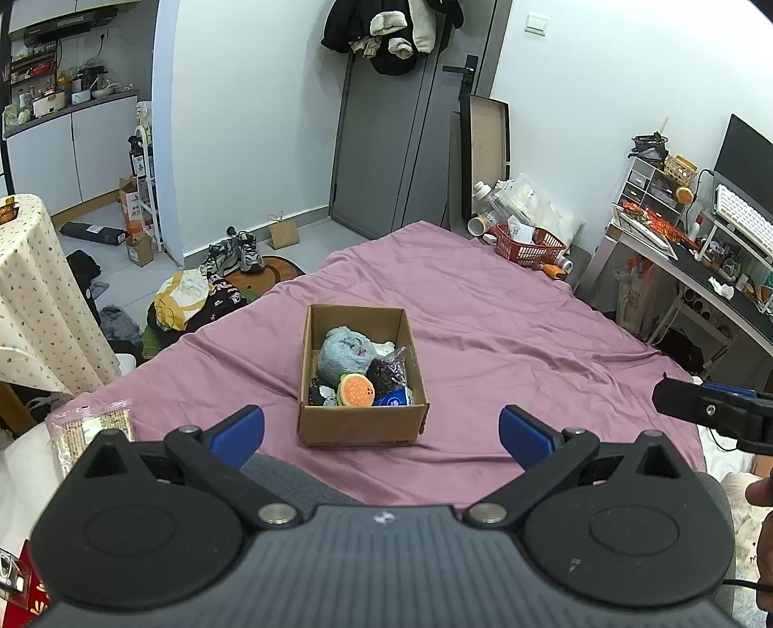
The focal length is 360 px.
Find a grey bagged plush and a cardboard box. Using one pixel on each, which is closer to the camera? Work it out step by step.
Grey bagged plush: at (347, 351), depth ≈ 49.4 cm
Cardboard box: at (387, 423), depth ≈ 41.5 cm
Depths: 41.5 < 49.4
Closer to the camera: cardboard box
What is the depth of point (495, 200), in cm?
104.2
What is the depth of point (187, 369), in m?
0.491
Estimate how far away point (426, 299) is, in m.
0.716
